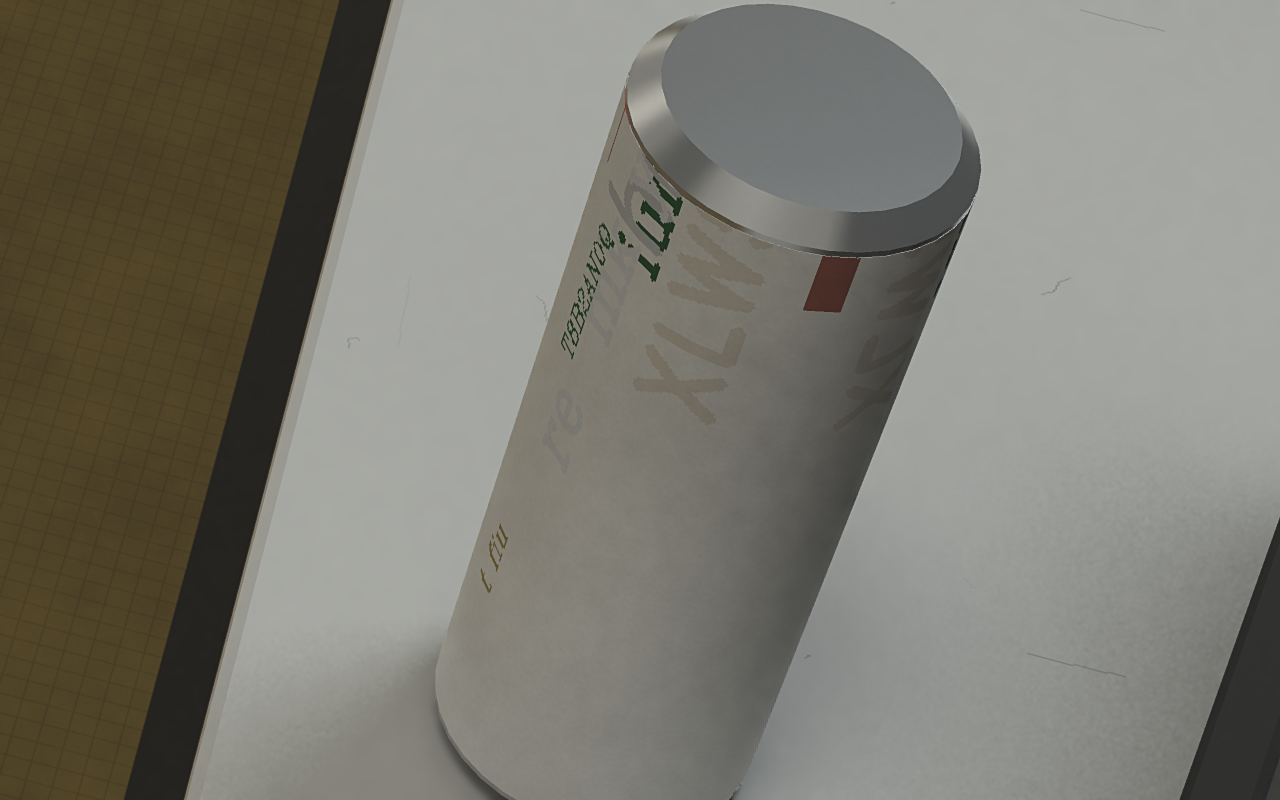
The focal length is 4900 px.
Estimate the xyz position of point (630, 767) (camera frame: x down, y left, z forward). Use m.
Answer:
(0.057, 0.001, 0.760)

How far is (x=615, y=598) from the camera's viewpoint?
0.74 m

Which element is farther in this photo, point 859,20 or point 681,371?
point 859,20

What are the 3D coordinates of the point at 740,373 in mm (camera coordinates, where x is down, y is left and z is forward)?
(-4, -14, 703)

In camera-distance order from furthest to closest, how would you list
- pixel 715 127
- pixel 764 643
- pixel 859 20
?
pixel 859 20 → pixel 764 643 → pixel 715 127

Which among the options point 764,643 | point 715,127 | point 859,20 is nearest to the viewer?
point 715,127

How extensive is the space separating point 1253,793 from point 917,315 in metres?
0.21

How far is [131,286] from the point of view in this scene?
2.09 m

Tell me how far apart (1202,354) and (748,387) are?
213 millimetres

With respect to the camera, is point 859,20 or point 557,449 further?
point 859,20

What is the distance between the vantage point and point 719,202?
687mm

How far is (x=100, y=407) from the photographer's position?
2035mm

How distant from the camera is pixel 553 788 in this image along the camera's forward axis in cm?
76.5

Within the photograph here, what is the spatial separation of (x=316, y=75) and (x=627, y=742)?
4.889 feet

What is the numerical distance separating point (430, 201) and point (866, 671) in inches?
4.92

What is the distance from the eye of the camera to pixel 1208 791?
0.51 metres

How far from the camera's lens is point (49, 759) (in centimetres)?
188.9

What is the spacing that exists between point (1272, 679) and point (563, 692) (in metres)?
0.24

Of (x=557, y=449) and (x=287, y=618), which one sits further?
(x=287, y=618)

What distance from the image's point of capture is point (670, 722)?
29.67 inches

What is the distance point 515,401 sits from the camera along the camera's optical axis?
33.21 inches

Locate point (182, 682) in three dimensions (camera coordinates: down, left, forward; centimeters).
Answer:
(8.0, 12.9, 138.7)
